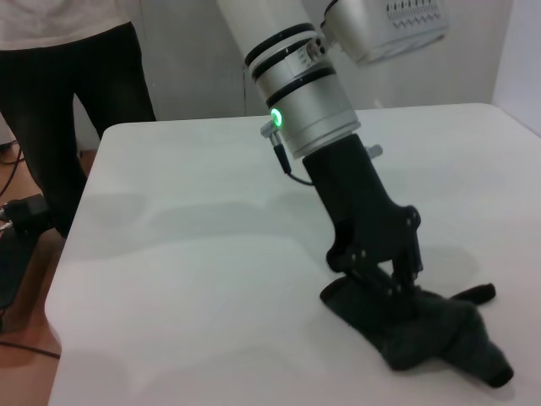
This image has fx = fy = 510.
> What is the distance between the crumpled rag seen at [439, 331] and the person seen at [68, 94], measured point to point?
approximately 118.0 centimetres
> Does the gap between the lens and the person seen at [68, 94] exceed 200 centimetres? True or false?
false
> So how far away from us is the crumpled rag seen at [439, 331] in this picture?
approximately 33.9 centimetres
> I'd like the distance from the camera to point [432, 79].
approximately 123.9 centimetres
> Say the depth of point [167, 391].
approximately 35.1 centimetres
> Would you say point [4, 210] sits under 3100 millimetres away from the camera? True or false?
true
